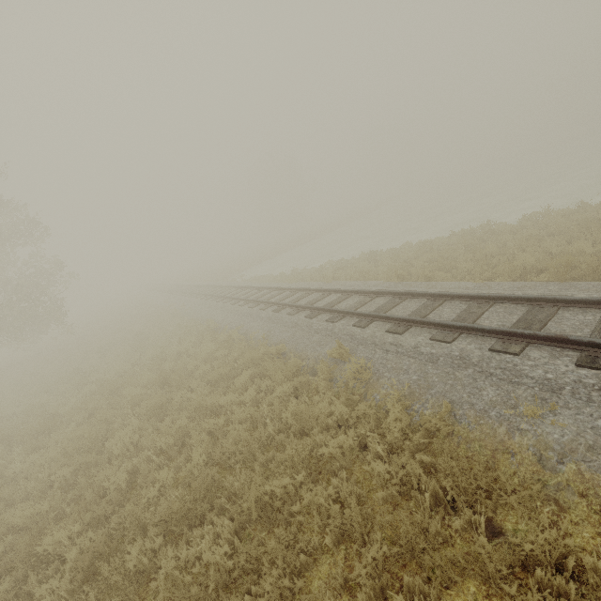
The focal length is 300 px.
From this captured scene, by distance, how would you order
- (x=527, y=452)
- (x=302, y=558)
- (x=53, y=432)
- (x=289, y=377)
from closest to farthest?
(x=302, y=558)
(x=527, y=452)
(x=289, y=377)
(x=53, y=432)

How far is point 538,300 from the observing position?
6434 millimetres

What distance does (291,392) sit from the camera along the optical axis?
762 cm

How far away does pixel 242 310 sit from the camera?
14.7 meters

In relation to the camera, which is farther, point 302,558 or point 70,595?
point 70,595

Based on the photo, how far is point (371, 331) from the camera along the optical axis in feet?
26.2

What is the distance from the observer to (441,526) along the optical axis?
380cm

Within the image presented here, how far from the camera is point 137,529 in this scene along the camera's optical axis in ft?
16.2

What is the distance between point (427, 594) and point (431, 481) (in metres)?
1.46

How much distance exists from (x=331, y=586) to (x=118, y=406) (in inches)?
351

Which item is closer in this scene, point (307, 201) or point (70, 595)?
point (70, 595)

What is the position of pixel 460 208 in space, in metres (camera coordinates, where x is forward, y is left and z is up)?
(29.44, -15.68, 8.97)

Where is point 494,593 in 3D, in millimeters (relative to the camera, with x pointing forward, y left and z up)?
(2855, -1843, -2780)

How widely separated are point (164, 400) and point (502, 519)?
7.96 m

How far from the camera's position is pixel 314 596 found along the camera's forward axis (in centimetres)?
344

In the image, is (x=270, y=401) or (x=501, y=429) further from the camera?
(x=270, y=401)

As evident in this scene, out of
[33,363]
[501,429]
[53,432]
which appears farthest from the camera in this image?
[33,363]

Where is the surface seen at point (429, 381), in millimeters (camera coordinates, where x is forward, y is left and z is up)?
(5582, -2399, -1509)
